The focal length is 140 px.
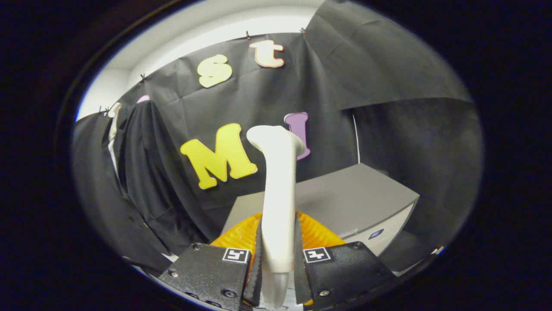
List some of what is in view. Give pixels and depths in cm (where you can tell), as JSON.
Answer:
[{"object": "grey cabinet", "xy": [345, 198], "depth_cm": 32.2}, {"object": "white garment steamer", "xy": [277, 185], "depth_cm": 13.1}, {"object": "white shirt", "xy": [113, 129]}, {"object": "dark jacket", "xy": [147, 172]}]

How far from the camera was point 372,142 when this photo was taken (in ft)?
1.881

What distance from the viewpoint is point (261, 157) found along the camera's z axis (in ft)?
2.325

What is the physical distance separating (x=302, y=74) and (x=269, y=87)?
0.206 meters

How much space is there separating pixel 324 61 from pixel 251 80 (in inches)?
16.10

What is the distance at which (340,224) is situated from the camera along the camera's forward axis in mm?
240

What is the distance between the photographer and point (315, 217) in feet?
0.958

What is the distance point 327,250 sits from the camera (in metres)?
0.062

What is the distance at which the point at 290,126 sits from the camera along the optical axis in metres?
0.709

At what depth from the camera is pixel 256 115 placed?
66.5 cm

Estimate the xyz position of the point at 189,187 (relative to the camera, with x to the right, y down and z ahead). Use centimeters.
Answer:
(-26.3, 9.8, 33.1)

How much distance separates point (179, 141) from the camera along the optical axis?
60.9 cm

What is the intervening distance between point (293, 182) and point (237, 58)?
0.854 meters

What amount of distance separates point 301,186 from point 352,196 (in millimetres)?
189

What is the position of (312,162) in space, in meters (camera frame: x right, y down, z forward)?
(0.186, 0.033, 0.792)

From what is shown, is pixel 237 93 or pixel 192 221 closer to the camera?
pixel 192 221

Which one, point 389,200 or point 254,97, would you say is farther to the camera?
point 254,97

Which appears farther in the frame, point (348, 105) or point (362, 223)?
point (348, 105)
